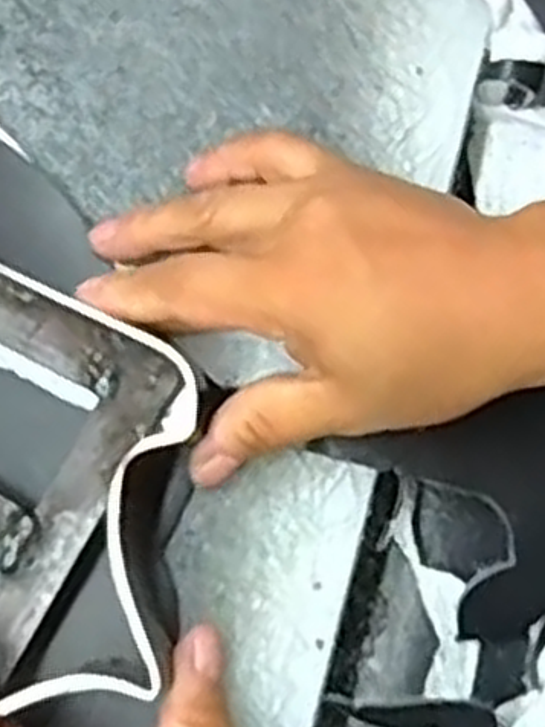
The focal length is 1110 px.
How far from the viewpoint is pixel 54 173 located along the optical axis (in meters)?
0.399

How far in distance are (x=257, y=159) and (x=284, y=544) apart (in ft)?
0.417

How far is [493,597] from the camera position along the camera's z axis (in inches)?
15.12

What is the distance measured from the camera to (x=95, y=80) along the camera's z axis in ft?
1.324

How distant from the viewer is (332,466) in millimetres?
375

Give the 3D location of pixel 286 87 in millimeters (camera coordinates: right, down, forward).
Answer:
(5, -101, 397)

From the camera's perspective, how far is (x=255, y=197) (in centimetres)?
35.8

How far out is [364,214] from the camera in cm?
33.2

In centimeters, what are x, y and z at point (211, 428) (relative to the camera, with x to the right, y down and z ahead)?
(-1.9, 2.0, 36.5)

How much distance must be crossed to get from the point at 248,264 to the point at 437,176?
9.6cm

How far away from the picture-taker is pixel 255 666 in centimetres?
36.9

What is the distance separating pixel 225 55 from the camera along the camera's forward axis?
40.0 cm

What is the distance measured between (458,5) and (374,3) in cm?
3.1

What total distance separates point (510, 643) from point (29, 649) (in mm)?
158

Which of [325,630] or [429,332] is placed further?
[325,630]

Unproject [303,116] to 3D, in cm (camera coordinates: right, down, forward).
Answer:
(1.1, -9.0, 39.6)

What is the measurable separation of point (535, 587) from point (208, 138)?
19.3cm

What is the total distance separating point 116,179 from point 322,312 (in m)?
0.116

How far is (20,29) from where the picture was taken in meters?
0.410
